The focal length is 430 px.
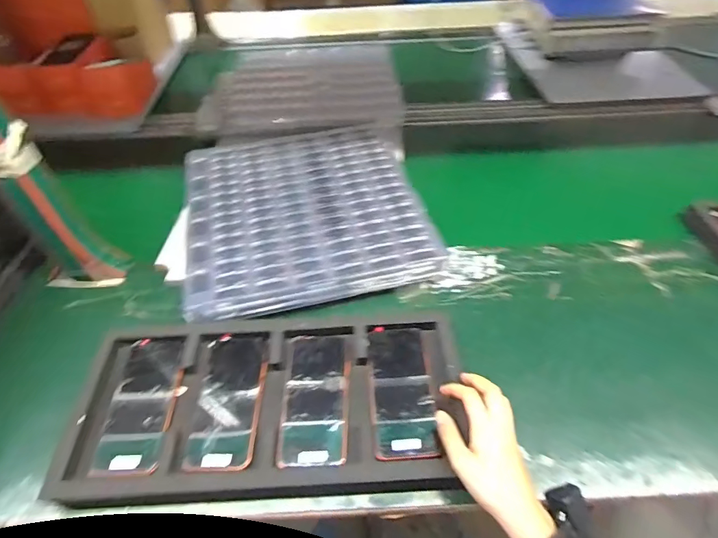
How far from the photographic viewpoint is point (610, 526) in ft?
3.039

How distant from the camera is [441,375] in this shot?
22.05 inches

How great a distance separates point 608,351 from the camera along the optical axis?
1.986 feet

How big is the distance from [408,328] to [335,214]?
0.239 metres

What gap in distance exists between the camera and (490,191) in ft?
3.007

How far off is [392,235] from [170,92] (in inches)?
38.64

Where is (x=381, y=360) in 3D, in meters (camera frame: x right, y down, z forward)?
(0.030, 0.122, 0.575)

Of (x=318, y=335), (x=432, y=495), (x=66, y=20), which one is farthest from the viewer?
(x=66, y=20)

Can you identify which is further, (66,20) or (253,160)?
(66,20)

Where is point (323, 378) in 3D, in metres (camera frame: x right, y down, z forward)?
(-0.046, 0.144, 0.565)

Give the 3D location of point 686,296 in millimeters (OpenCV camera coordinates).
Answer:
(497, 41, 653)

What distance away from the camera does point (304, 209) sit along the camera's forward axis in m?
0.730

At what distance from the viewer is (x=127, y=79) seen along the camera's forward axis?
108.5 cm

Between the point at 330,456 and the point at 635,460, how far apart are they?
363 mm

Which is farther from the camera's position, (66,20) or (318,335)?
(66,20)

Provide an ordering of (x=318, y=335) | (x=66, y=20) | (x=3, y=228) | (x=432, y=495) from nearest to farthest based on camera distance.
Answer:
(x=432, y=495)
(x=318, y=335)
(x=3, y=228)
(x=66, y=20)

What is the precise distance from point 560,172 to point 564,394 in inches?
18.61

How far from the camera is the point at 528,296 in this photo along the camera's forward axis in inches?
26.38

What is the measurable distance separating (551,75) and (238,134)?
35.82 inches

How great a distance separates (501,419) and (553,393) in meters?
0.146

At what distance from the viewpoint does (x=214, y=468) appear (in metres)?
0.493

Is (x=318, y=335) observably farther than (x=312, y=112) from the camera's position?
No

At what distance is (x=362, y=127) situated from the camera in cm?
90.2
